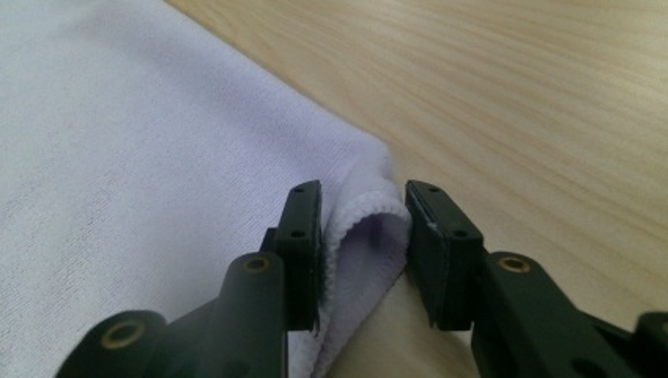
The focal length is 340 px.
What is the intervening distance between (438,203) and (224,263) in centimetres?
6.1

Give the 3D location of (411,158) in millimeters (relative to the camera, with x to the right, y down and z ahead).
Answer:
(29, -11, 126)

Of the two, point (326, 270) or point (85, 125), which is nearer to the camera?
point (326, 270)

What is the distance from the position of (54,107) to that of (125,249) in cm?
10.5

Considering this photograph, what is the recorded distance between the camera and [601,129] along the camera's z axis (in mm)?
121

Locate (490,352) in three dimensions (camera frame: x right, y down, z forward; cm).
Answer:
(3.1, 3.2, 6.6)

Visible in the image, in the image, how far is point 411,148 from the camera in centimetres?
12.8

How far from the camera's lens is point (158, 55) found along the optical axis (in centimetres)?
16.7

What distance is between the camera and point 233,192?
0.111 meters

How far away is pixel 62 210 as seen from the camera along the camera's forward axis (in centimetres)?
12.2

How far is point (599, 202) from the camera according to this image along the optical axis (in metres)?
0.110

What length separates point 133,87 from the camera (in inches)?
6.30

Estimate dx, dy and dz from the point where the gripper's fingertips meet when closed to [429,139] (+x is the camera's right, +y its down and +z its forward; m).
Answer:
(0.027, -0.025, 0.016)

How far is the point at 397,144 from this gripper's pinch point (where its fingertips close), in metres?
0.033

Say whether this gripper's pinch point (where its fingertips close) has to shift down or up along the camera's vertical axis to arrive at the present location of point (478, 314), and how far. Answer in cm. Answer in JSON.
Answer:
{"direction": "down", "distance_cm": 2.0}

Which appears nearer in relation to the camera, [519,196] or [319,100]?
[519,196]

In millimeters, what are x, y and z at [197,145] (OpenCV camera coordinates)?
(-51, -16, 128)

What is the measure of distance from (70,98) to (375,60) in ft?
0.479

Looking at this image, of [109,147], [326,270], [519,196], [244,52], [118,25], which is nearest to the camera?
[326,270]

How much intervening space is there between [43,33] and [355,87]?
0.183 m

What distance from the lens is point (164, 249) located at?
0.103m

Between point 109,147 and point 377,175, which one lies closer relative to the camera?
point 377,175

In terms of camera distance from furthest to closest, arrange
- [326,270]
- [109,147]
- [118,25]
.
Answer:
[118,25] → [109,147] → [326,270]

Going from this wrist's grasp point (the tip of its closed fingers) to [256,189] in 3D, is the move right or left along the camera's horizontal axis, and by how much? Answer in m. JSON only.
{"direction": "left", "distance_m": 0.034}

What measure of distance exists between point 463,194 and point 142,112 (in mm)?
135

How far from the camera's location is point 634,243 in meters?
0.103

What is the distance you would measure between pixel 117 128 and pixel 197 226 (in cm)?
7.3
